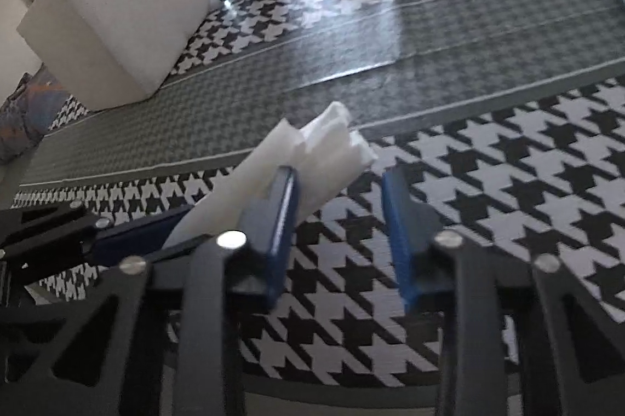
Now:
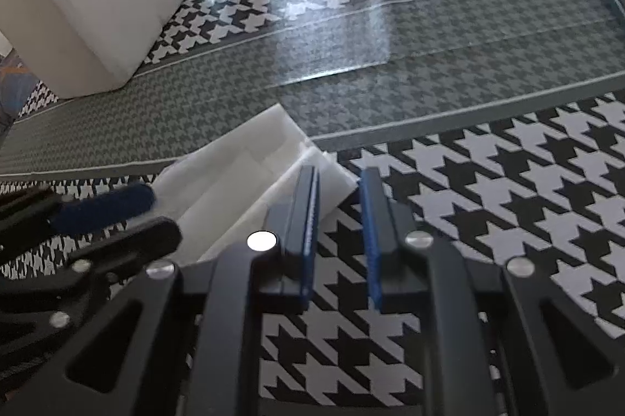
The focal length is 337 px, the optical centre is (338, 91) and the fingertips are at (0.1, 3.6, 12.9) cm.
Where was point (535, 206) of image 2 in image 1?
[535, 190]
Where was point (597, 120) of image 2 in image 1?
[598, 105]
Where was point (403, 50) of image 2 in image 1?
[411, 49]
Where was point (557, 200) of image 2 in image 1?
[557, 183]
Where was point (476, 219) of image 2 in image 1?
[477, 204]
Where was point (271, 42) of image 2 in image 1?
[289, 49]
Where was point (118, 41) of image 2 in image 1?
[144, 54]
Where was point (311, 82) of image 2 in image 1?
[326, 84]
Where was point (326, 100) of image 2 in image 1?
[339, 99]
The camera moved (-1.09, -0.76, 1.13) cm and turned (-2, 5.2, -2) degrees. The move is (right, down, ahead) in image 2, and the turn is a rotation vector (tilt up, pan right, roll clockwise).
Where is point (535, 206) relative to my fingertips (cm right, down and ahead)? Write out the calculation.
Same point in image 1: (535, 190)
Lens distortion: too large to triangulate
Depth by eye ≈ 11.3 cm
Right of the camera ≈ 7.9 cm
Down from the camera ≈ 4.6 cm
Offset = (right, down, depth) - fingertips = (7.9, 4.6, 11.3) - (0.1, 3.6, 12.9) = (7.8, 1.0, -1.6) cm
Between the fingers? no
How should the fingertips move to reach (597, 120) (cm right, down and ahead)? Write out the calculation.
Same point in image 1: (598, 105)
Lens distortion: too large to triangulate
Depth by eye ≈ 12.5 cm
Right of the camera ≈ 12.3 cm
Down from the camera ≈ 1.4 cm
Offset = (right, down, depth) - fingertips = (12.3, 1.4, 12.5) - (0.1, 3.6, 12.9) = (12.2, -2.2, -0.4) cm
Between the fingers? no
